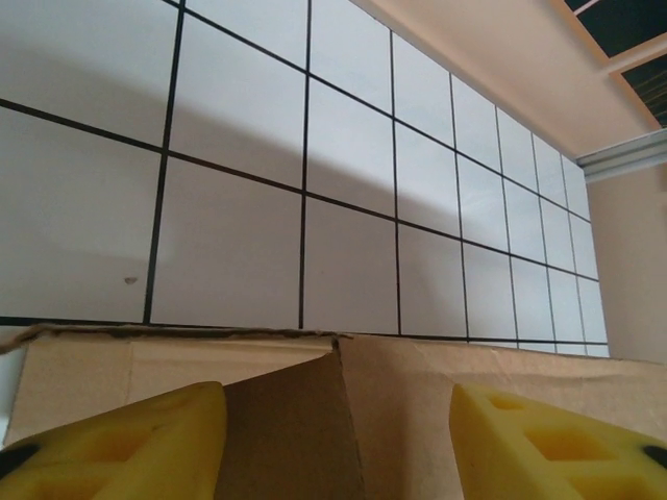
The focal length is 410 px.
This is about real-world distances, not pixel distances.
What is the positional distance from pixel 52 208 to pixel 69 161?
2.6 cm

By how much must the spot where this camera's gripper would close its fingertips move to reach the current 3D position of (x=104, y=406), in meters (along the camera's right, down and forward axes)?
(-0.110, 0.040, 0.102)

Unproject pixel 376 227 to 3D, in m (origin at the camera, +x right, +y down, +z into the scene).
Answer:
(0.038, -0.021, 0.343)

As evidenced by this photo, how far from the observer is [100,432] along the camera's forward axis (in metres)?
0.07

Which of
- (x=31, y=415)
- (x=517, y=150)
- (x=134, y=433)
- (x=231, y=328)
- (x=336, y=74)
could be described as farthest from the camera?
(x=517, y=150)

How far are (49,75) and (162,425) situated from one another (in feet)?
0.70

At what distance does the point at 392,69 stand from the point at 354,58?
0.05 m

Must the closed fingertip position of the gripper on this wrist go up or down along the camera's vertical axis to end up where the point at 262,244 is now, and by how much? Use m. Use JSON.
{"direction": "up", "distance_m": 0.039}

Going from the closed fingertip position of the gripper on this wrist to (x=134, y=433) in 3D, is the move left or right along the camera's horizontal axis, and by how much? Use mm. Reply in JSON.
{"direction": "left", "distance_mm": 36}

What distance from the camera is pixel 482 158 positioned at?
0.48 metres

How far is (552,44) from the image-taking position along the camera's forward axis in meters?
0.48

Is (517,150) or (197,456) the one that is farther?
(517,150)

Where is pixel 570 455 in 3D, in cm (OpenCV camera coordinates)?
(4.3, 3.6, 7.3)

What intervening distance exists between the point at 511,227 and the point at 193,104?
39.5cm

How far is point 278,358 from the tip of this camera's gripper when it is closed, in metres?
0.17

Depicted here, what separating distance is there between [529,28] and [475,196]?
0.20 meters

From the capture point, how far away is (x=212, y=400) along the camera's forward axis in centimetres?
8.4

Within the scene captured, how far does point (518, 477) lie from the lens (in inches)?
2.47

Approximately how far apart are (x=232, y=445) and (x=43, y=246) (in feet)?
0.51

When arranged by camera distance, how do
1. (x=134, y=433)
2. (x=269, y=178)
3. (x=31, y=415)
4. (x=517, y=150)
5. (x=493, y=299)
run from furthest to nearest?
(x=517, y=150) > (x=493, y=299) > (x=269, y=178) > (x=31, y=415) > (x=134, y=433)

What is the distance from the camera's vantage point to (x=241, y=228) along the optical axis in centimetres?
26.1

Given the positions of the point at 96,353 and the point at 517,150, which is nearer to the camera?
the point at 96,353

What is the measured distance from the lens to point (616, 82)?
549mm

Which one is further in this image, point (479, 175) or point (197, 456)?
point (479, 175)

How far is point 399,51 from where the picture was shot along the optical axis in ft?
1.34

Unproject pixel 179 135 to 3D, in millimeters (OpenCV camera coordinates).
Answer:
(-90, -69, 245)

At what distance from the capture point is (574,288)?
1.952 feet
